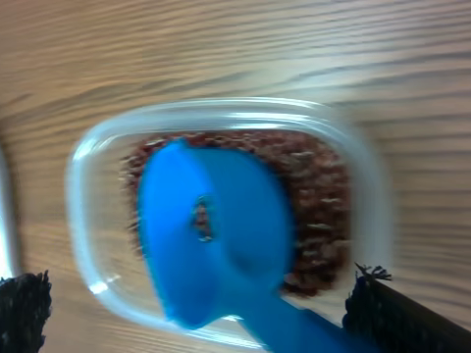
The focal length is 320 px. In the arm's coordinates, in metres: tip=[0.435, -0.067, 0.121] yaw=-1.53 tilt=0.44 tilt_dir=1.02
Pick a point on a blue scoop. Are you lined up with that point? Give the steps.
Blue scoop: at (219, 179)
Going straight down, the gripper lands at: (252, 222)
Offset right in the picture ≈ -0.018 m
Offset up in the picture ≈ 0.020 m
Picture right, in the arm's axes = (cos(yaw), sin(yaw)) = (cos(-1.53), sin(-1.53)) = (0.041, -0.999)
Picture up, in the arm's axes = (-sin(yaw), cos(yaw)) = (0.999, 0.041)
Move = offset right · picture right + offset up · picture up = -0.018 · (0.041, -0.999) + 0.020 · (0.999, 0.041) = (0.019, 0.019) m
Target = tip + move = (0.435, -0.067) + (0.019, 0.019) = (0.454, -0.048) m
Length of the move = √(0.019² + 0.019²) = 0.027 m
Lined up (within 0.02 m)? 0.027 ≥ 0.02, so no
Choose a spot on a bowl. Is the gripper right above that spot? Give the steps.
Bowl: at (88, 210)
Going straight down, the gripper lands at: (252, 222)
Offset right in the picture ≈ -0.095 m
Offset up in the picture ≈ -0.004 m
Picture right, in the arm's axes = (cos(yaw), sin(yaw)) = (cos(-1.53), sin(-1.53)) = (0.041, -0.999)
Picture up, in the arm's axes = (-sin(yaw), cos(yaw)) = (0.999, 0.041)
Move = offset right · picture right + offset up · picture up = -0.095 · (0.041, -0.999) + (-0.004) · (0.999, 0.041) = (-0.008, 0.095) m
Target = tip + move = (0.435, -0.067) + (-0.008, 0.095) = (0.427, 0.028) m
Length of the move = √((-0.008)² + 0.095²) = 0.095 m
Lined up (within 0.02 m)? 0.095 ≥ 0.02, so no
